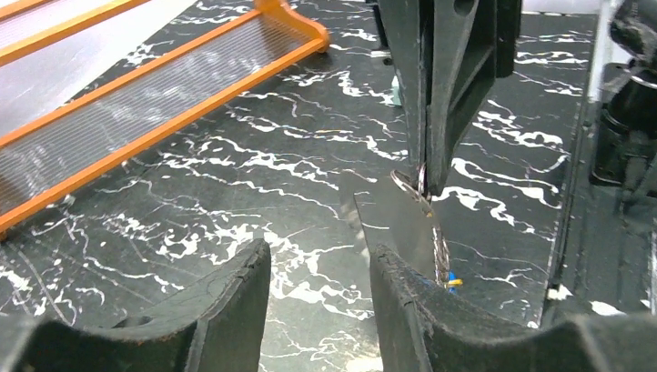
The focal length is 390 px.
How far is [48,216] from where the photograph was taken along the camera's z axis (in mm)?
452

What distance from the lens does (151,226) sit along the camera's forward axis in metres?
0.418

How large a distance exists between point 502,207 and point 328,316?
0.192m

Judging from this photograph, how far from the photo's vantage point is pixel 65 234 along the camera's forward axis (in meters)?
0.429

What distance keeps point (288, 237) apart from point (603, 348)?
359 millimetres

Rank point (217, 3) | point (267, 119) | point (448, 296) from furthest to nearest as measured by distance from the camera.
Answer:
1. point (217, 3)
2. point (267, 119)
3. point (448, 296)

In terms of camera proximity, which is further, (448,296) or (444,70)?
(444,70)

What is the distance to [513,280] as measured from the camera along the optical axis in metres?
0.323

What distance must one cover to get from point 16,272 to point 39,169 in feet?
0.514

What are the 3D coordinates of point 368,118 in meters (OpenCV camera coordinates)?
(0.049, -0.082, 0.485)

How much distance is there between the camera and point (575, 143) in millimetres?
408

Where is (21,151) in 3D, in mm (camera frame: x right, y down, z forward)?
(-416, -47, 524)

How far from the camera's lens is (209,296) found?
0.088 m

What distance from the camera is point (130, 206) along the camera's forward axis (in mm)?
443

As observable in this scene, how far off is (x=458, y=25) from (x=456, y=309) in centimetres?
12.4

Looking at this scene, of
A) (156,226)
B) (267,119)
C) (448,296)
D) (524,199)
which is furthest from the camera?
(267,119)

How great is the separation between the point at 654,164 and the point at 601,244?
3.89 inches

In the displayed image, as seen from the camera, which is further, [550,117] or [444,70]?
[550,117]

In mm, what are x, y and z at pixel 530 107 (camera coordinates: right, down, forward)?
(233, -90, 457)

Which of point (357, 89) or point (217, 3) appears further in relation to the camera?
point (217, 3)

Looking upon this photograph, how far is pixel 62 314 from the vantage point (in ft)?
1.182

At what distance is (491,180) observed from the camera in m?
0.395

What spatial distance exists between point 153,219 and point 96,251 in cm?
6.4
